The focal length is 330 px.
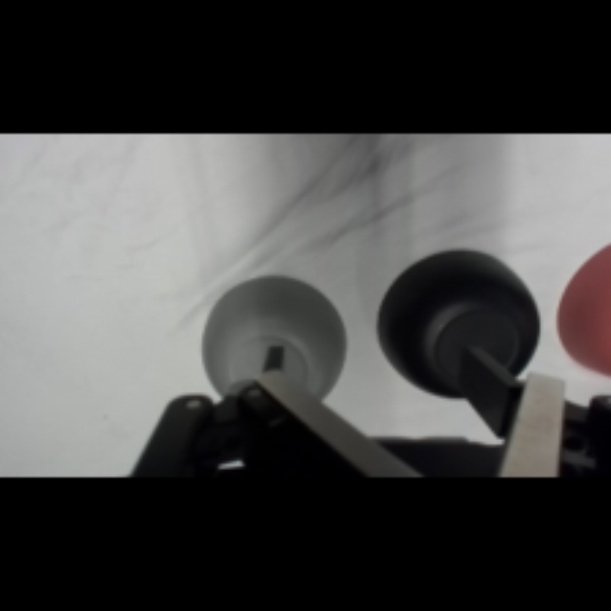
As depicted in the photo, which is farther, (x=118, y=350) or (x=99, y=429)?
(x=99, y=429)

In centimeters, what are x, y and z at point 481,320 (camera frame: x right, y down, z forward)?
(17.4, 1.1, 32.8)

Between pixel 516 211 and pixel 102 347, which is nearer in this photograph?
pixel 516 211

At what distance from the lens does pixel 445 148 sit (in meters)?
0.33

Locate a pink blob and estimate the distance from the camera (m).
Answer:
(587,304), 0.364 m

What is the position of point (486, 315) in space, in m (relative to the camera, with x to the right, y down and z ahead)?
(0.179, 0.005, 0.327)

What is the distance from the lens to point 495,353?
1.094 feet

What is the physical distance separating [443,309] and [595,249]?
19.4 cm

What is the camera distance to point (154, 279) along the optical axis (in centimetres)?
38.5

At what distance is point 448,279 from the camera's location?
0.34 meters

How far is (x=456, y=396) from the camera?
0.37 meters

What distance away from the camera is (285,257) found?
374 millimetres

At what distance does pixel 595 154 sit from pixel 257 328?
15.21 inches

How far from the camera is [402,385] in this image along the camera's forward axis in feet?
1.39

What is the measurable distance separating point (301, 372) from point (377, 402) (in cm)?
14.1

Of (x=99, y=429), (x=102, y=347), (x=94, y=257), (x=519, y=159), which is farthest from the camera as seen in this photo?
(x=99, y=429)

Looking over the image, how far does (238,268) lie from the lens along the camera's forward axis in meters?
0.38

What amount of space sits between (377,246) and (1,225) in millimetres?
421
